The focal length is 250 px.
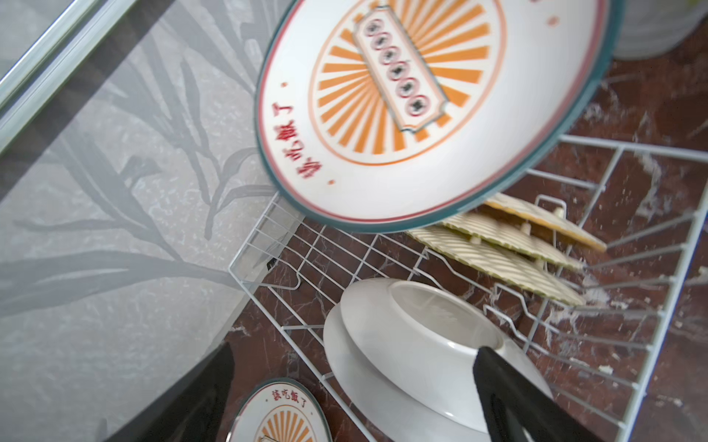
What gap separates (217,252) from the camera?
0.48 meters

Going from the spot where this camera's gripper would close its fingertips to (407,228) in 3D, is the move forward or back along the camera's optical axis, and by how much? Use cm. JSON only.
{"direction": "forward", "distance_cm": 2.6}

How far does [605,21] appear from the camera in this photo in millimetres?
98

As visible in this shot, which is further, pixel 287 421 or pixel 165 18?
pixel 287 421

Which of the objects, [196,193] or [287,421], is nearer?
[287,421]

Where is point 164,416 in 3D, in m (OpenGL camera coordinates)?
(-0.049, -0.048, -0.065)

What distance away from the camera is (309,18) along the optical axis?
0.19m

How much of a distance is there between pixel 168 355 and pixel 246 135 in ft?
1.40

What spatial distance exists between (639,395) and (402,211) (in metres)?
0.20

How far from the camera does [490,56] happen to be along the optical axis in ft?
0.42

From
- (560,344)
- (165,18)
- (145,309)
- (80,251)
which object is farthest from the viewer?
(145,309)

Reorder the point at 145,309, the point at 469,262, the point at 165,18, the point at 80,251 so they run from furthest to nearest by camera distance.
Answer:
the point at 145,309
the point at 80,251
the point at 165,18
the point at 469,262

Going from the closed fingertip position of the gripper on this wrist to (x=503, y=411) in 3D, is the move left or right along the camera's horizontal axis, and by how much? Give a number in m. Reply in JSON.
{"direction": "right", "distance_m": 0.049}

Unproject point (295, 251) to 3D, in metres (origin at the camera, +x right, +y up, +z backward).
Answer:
(-0.119, -0.060, -0.512)

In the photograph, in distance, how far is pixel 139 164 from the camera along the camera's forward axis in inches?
14.03

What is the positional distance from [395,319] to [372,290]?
0.05 metres

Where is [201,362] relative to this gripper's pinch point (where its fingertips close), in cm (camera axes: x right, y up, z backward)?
(-5.1, 0.5, 1.1)

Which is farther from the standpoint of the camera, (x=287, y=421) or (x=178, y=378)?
(x=178, y=378)

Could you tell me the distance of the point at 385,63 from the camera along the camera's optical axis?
0.532 feet

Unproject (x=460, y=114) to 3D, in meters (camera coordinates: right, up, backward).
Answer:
(0.057, 0.052, -0.131)

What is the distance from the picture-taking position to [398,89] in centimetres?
15.4

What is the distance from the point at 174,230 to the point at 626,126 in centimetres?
68.1

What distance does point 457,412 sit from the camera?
0.16m

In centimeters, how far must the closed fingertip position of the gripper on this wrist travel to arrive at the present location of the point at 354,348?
10.8

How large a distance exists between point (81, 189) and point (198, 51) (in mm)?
234

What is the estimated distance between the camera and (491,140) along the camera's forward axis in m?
0.12

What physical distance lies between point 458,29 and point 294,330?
443 mm
